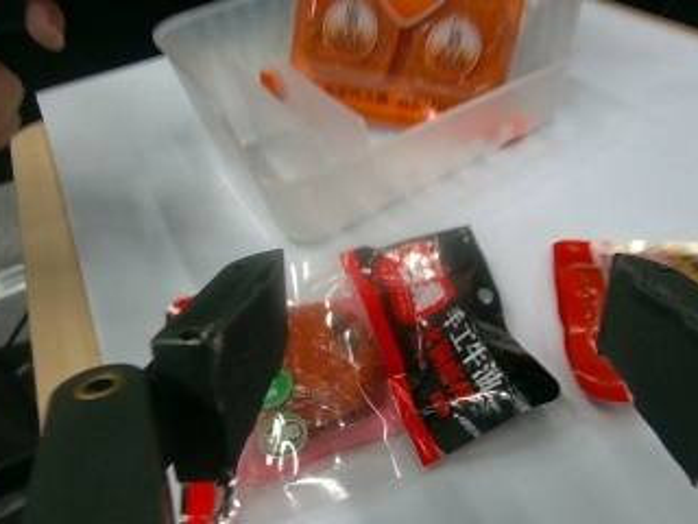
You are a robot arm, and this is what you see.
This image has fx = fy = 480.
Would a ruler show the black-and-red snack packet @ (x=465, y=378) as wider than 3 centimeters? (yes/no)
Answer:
Yes.
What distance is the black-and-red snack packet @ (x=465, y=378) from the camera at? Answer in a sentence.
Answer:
The distance between the lens and the black-and-red snack packet @ (x=465, y=378) is 7.5 inches.
